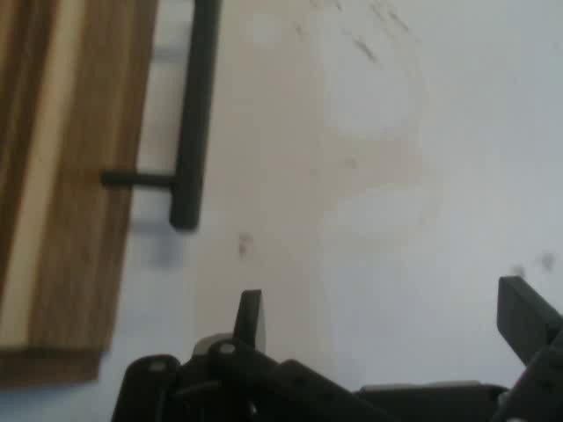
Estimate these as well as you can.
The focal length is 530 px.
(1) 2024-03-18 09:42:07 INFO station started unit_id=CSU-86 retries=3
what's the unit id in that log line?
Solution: CSU-86
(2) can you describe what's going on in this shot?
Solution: a black gripper is reaching in from the bottom over a pale, scuffed surface with some dark marks on it. on the left there's a striped wooden piece with a dark bar-shaped handle attached to its side. the whole picture is a bit blurry.
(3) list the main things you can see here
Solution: striped wooden object, dark bar handle, black gripper, pale marked surface
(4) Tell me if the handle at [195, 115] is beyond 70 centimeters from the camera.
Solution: No.
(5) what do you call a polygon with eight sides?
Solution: an octagon
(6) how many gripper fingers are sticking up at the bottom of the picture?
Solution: there are two, one left of the middle and one at the right edge.
